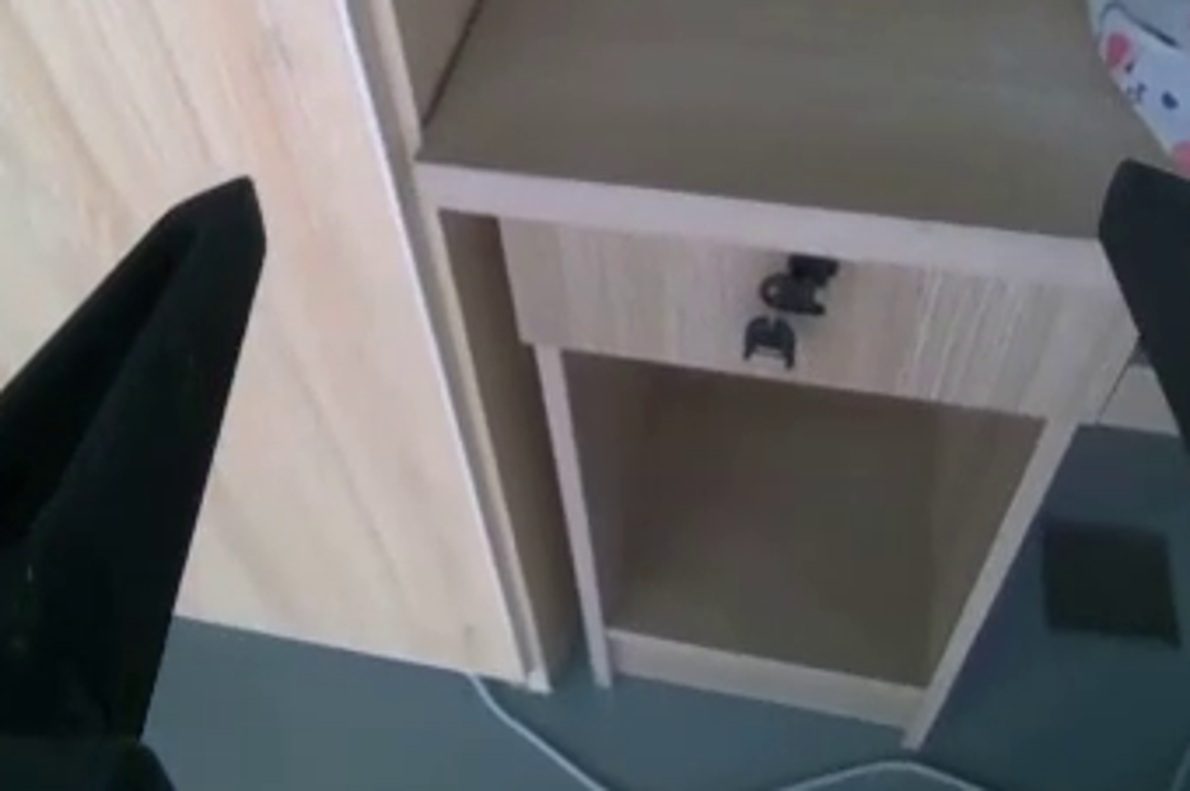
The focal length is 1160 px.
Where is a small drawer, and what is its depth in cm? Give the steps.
Location: (939, 337)
Endpoints: (516, 287), (1128, 358)
Span in pixels = sqrt((1128 - 516)^2 + (358 - 287)^2) = 616 px
Physical span ≈ 25.5 cm
Depth = focal length * physical span / span in pixels = 1160 * 25.5 / 616 = 48.0 cm
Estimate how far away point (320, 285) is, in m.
0.526
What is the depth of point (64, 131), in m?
0.487
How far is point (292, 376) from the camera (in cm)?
59.9
